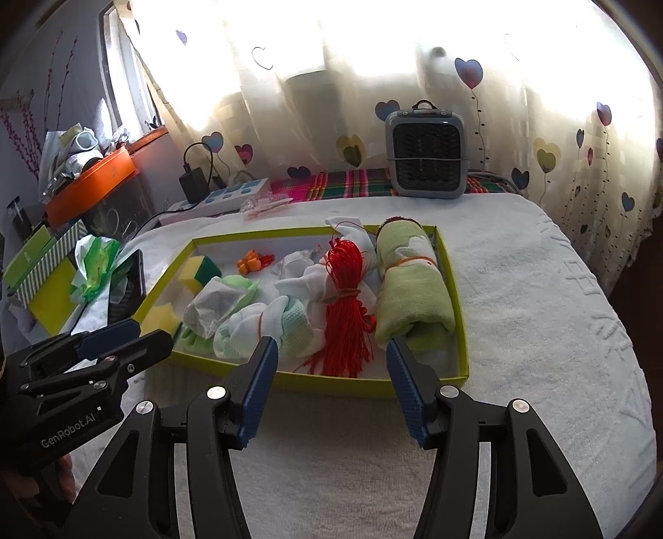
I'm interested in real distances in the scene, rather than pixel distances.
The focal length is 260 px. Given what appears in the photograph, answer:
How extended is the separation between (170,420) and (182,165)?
61.3 centimetres

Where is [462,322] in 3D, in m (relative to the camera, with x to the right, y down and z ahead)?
(0.081, 0.027, 0.140)

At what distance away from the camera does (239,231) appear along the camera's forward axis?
0.340 metres

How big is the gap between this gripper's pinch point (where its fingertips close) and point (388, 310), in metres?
0.044

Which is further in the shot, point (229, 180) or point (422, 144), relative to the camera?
point (229, 180)

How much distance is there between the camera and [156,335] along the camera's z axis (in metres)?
0.125

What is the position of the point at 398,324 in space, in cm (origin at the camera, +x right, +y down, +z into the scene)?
(4.0, 2.6, 14.3)

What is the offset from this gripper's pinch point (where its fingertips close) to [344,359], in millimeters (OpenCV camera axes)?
(9, 16, 30)

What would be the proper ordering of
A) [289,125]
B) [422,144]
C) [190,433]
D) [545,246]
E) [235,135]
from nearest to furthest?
[190,433] < [545,246] < [422,144] < [289,125] < [235,135]

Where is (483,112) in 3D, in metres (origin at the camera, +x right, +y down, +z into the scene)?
(0.295, -0.318, 0.343)

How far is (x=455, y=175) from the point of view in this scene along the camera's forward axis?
0.301 m

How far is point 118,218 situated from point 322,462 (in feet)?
2.193

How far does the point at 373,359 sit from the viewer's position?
0.162 m

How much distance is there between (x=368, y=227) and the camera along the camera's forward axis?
233mm

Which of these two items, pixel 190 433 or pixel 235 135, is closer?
pixel 190 433

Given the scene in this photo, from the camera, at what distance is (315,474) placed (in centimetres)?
11.8

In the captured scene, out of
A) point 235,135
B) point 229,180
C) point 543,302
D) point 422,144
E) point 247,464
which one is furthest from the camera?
point 229,180

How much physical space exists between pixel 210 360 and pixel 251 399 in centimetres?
9.0

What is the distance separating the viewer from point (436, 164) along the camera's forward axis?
0.304m

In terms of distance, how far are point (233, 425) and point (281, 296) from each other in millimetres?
105

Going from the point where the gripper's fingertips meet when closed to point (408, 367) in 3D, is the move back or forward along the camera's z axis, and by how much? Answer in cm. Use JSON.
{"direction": "back", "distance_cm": 4.0}

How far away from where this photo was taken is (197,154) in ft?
1.416

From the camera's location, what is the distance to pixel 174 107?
0.370 m

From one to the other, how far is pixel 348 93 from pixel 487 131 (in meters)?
0.280

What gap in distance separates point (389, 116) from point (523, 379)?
345 mm

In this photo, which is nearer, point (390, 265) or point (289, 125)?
point (390, 265)

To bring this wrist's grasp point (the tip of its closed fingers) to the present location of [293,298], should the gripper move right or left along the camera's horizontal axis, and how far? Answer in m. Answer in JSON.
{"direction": "left", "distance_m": 0.025}
